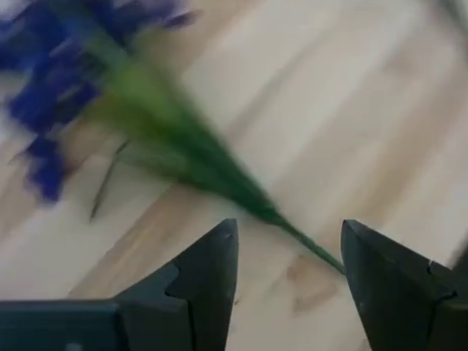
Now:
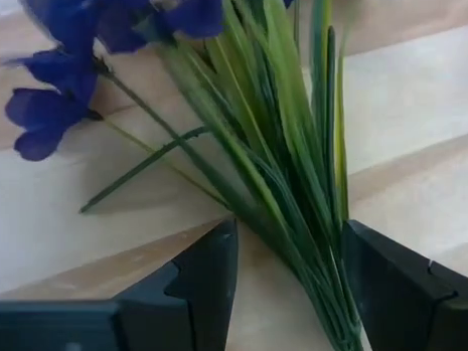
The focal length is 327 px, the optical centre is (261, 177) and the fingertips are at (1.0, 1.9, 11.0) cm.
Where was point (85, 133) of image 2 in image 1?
[72, 179]
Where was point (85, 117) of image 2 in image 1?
[67, 170]
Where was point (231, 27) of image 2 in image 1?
[110, 89]
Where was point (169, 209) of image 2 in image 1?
[142, 195]
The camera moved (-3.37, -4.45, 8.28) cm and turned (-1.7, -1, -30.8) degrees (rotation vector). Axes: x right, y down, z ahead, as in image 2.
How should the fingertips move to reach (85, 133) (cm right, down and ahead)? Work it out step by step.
Same point in image 1: (72, 179)
Lens distortion: small
Without the rotation = (72, 179) rotated by (1.7, 1, 30.8) degrees = (106, 75)
Parallax in y = 75 - 133 = -58 px
Pixels from centre = 75 - 177 = -102 px
Depth = (focal length * move down - pixels from centre * move ahead) / parallax = (327 * (-4.45) - (-102) * 8.28) / (-58) = (-1455.15 - (-844.56)) / (-58) = -610.59 / (-58) = 10.5 cm
Right of the camera = (x - centre x) * depth / focal length = (85 - 261) * 10.5 / 327 = -5.7 cm
Down from the camera = (y - centre y) * depth / focal length = (133 - 177) * 10.5 / 327 = -1.4 cm
From the fingertips = (right, down, depth) - fingertips = (-5.7, -1.4, 10.5) - (1.0, 1.9, 11.0) = (-6.7, -3.3, -0.5) cm
Would the fingertips close on that exact spot? no
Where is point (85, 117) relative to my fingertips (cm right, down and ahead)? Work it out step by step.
Same point in image 1: (67, 170)
Lens distortion: small
Without the rotation = (67, 170) rotated by (1.7, 1, 30.8) degrees = (107, 64)
Parallax in y = 64 - 117 = -53 px
Pixels from centre = 64 - 177 = -113 px
Depth = (focal length * move down - pixels from centre * move ahead) / parallax = (327 * (-4.45) - (-113) * 8.28) / (-53) = (-1455.15 - (-935.64)) / (-53) = -519.51 / (-53) = 9.8 cm
Right of the camera = (x - centre x) * depth / focal length = (85 - 261) * 9.8 / 327 = -5.3 cm
Down from the camera = (y - centre y) * depth / focal length = (117 - 177) * 9.8 / 327 = -1.8 cm
From the fingertips = (right, down, depth) - fingertips = (-5.3, -1.8, 9.8) - (1.0, 1.9, 11.0) = (-6.3, -3.7, -1.2) cm
Would the fingertips close on that exact spot? no
